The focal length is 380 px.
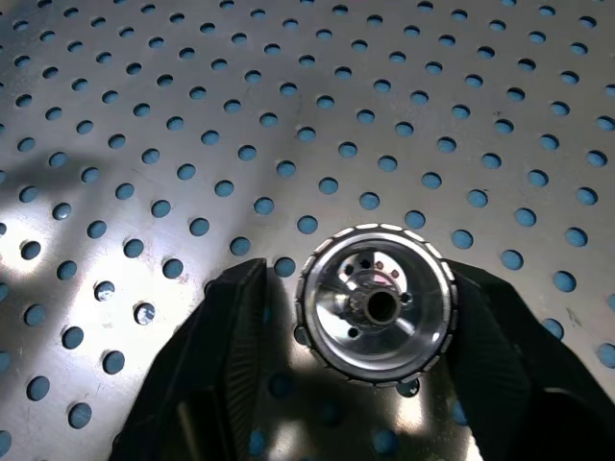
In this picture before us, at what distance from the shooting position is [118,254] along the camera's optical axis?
11.8 cm

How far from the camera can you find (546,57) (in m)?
0.141

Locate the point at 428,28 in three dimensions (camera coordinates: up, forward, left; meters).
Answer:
(0.080, 0.148, -0.050)

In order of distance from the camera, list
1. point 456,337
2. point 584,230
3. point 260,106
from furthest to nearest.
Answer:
1. point 260,106
2. point 584,230
3. point 456,337

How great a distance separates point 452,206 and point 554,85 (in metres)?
0.065

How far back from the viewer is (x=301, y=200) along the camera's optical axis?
0.122 m

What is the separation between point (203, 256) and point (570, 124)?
0.132m

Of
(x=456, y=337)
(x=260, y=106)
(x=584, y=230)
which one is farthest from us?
(x=260, y=106)

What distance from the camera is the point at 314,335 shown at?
0.090 metres

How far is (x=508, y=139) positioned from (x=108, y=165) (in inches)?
5.47

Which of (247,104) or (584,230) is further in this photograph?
(247,104)

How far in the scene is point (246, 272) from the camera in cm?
9.4

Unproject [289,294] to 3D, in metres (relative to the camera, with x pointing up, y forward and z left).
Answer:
(-0.019, 0.111, 0.004)

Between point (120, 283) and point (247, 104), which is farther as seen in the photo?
point (247, 104)

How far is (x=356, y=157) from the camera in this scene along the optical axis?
0.418ft

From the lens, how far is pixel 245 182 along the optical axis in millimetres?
126

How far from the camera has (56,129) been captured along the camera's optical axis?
139 millimetres

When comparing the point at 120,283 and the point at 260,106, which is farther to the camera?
the point at 260,106

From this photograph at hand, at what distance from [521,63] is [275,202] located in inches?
4.34

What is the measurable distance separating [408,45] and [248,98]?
0.216ft

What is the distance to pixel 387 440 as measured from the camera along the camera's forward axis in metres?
0.097

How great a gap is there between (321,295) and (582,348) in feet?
0.246

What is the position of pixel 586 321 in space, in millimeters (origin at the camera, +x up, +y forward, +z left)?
(-26, 105, -80)
